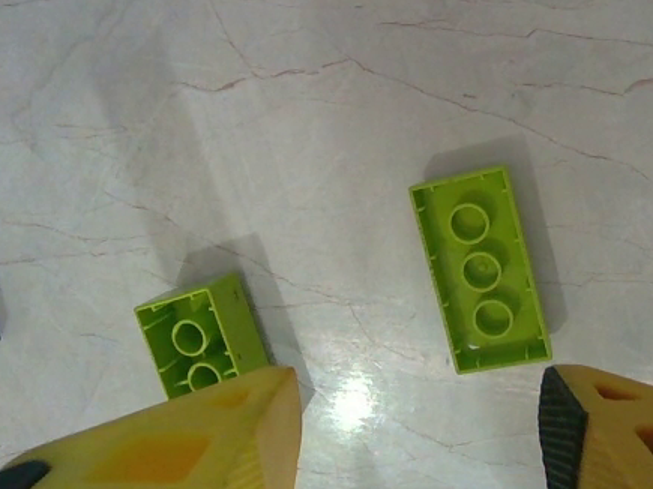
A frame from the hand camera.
Q1. Should the end effector go left or right so it's aligned with the green bricks at (479,264)? Answer in JSON.
A1. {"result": "right"}

Q2. Along the direction of approach, how far does the green bricks at (479,264) lie ahead of the tips (millimetres)? Answer in JSON.
A2. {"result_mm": 91}

